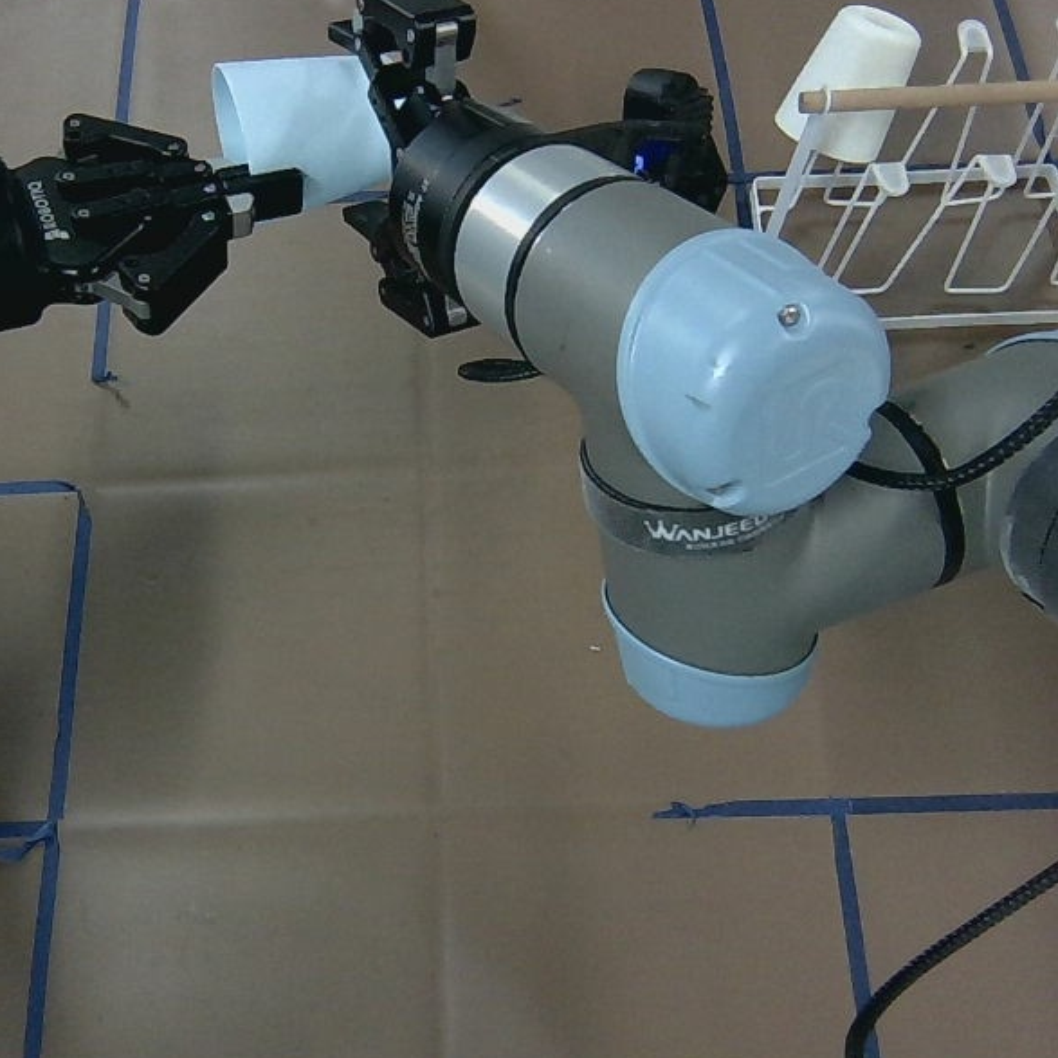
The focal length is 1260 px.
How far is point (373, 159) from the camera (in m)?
0.596
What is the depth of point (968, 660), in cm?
81.0
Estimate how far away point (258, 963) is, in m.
0.754
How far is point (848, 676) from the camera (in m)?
0.807
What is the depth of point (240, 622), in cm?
84.5
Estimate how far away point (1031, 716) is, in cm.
79.6
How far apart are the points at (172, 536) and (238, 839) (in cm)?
21.2
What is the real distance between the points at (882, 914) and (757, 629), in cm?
40.0
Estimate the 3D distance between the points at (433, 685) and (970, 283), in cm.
48.9
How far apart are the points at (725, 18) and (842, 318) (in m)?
0.778
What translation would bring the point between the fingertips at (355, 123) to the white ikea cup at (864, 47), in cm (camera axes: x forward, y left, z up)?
20.7, -32.3, 11.0
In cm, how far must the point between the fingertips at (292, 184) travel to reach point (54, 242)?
11.6
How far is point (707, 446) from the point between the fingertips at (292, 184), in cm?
29.5
